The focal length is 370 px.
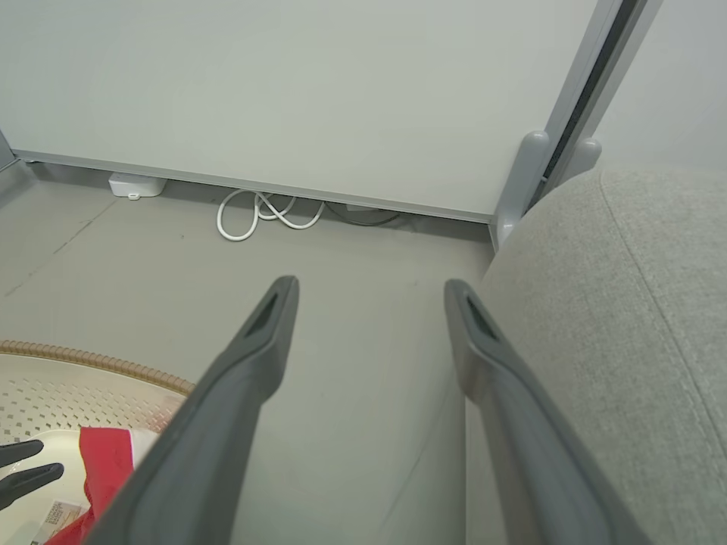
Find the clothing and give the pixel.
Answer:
[108, 461]

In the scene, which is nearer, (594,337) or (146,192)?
(594,337)

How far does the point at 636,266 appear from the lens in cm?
20.4

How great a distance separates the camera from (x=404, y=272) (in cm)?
66.1

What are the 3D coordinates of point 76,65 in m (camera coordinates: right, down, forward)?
(-0.453, -0.326, 0.568)

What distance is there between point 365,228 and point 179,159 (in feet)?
1.194

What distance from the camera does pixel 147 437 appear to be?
1.128ft

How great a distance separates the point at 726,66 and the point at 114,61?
2.863ft

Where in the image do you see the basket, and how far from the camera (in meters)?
(45, 386), 0.359 meters

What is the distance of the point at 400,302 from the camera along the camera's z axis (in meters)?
0.612

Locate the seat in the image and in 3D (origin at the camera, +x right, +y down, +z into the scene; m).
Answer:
(697,341), at (0.153, 0.032, 0.160)

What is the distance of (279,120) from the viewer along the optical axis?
592 mm

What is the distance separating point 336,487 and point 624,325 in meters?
0.359

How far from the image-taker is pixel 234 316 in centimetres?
56.9

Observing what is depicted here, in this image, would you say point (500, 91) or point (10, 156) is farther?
point (10, 156)

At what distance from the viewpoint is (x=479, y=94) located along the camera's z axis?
1.722 ft

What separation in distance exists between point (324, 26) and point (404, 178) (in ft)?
0.838

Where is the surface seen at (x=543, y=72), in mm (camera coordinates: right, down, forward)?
(247, -277, 491)

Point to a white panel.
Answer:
[273, 99]

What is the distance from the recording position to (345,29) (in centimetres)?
48.8

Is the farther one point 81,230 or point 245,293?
point 81,230

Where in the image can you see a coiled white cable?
(267, 212)
